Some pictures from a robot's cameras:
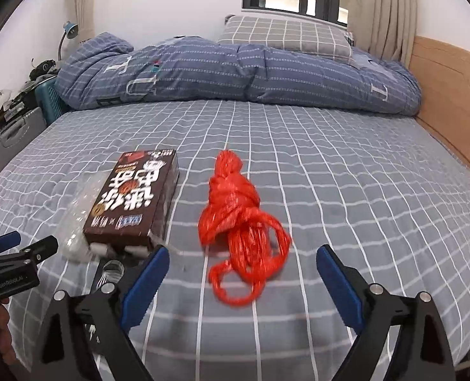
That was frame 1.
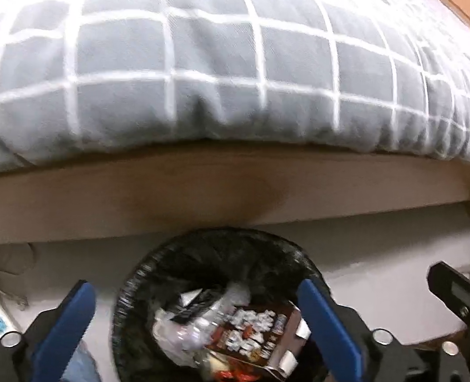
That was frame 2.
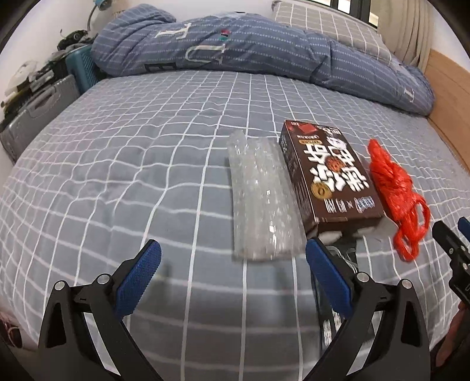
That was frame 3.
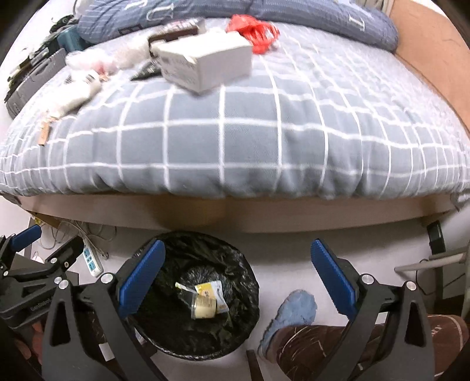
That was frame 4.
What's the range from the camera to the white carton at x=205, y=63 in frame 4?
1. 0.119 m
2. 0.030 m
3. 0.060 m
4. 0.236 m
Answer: 1.
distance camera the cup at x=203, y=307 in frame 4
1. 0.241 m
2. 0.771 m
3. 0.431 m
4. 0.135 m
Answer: 3.
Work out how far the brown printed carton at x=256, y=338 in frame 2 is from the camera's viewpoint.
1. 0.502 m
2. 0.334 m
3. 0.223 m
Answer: 2.
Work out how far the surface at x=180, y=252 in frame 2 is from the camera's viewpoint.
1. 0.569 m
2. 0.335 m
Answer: 2.
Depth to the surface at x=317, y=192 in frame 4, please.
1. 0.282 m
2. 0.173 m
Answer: 2.
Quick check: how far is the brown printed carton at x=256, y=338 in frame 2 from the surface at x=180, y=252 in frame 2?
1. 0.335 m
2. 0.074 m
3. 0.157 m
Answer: 3.
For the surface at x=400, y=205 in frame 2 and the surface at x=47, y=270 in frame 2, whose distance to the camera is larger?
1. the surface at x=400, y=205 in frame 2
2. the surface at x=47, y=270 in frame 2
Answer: 2.
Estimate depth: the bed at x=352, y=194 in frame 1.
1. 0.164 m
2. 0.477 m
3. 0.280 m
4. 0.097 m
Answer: 3.
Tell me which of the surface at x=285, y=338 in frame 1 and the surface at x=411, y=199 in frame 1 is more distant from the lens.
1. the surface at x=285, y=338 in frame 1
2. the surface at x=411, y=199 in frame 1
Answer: 2.
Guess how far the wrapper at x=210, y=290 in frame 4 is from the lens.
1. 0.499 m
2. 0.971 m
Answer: 1.
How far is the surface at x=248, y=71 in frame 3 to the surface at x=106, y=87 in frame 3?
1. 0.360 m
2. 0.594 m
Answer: 2.
